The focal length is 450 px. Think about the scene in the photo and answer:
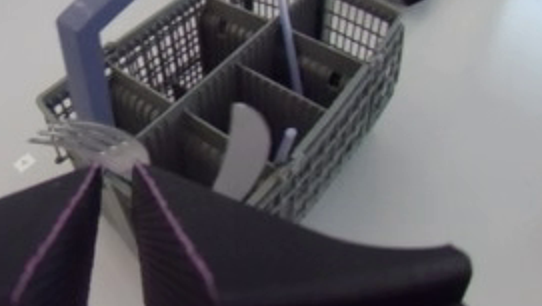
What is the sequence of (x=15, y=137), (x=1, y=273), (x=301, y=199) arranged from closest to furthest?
1. (x=1, y=273)
2. (x=301, y=199)
3. (x=15, y=137)

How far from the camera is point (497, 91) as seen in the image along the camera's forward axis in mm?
433

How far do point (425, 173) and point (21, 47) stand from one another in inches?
17.81

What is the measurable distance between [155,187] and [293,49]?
24.7 centimetres

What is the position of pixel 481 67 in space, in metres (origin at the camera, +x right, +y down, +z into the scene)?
(0.235, -0.078, 0.454)

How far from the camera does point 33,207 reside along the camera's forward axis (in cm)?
7.0

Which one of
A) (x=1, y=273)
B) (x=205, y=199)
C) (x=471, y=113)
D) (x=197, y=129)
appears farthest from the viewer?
(x=471, y=113)

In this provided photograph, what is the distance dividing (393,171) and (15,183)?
0.323 m

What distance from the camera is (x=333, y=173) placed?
1.098 ft

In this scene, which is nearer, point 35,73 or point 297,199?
point 297,199

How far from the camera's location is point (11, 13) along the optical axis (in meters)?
0.501

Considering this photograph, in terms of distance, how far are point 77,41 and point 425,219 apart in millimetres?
290

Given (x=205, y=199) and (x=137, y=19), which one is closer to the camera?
(x=205, y=199)

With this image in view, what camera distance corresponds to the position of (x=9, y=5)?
1.677 ft

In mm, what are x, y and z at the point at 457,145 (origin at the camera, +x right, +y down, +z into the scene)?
(172, 0, 392)

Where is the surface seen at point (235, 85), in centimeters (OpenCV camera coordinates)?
(-2.4, -4.6, 30.5)

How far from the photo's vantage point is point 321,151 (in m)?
0.286

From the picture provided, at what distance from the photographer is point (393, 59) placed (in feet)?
1.104

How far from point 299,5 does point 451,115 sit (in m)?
0.190

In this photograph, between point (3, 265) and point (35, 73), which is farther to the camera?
point (35, 73)

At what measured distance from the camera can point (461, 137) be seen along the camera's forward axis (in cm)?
39.7

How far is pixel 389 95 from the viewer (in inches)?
14.49

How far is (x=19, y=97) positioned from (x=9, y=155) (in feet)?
0.255
